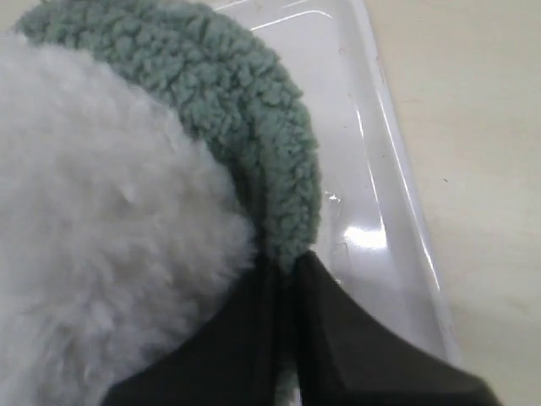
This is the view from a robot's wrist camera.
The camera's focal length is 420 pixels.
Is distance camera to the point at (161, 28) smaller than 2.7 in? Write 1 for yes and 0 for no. 0
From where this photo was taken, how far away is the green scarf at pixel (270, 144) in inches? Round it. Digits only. 4
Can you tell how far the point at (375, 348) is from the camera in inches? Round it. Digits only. 3
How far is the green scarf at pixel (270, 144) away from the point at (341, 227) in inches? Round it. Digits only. 6
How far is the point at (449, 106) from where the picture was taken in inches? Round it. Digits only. 9
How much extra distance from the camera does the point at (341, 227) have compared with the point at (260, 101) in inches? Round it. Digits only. 5
